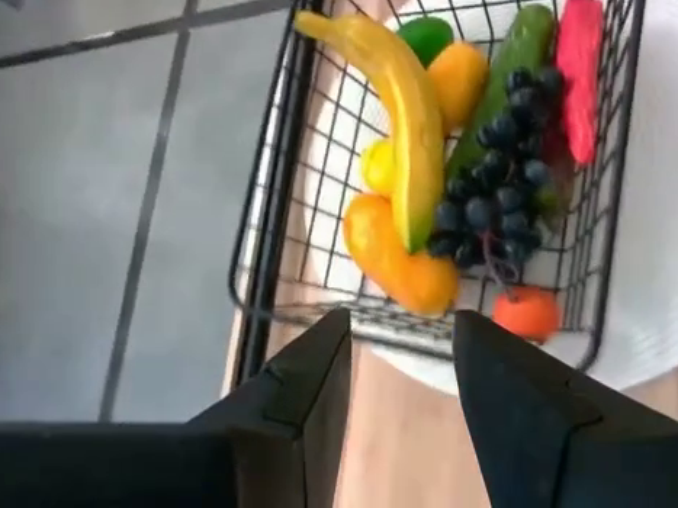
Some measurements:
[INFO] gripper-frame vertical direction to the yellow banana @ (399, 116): up
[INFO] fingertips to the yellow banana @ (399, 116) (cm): 24.8
